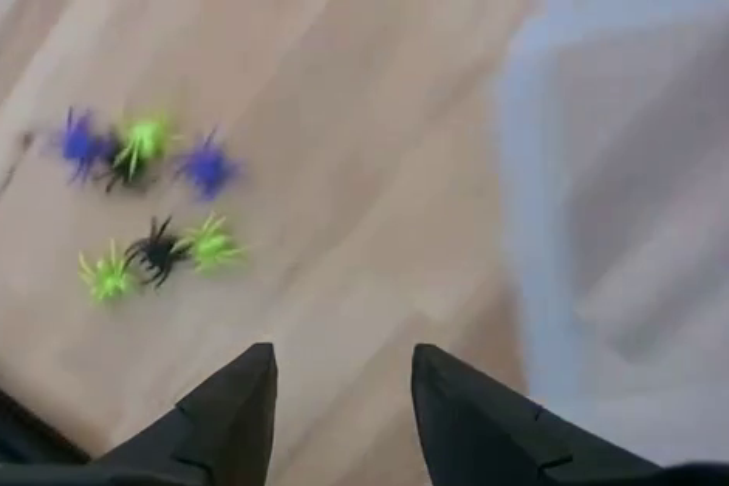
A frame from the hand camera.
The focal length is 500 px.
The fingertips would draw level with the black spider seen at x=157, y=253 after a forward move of 14 centimeters.
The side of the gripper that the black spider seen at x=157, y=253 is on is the left.
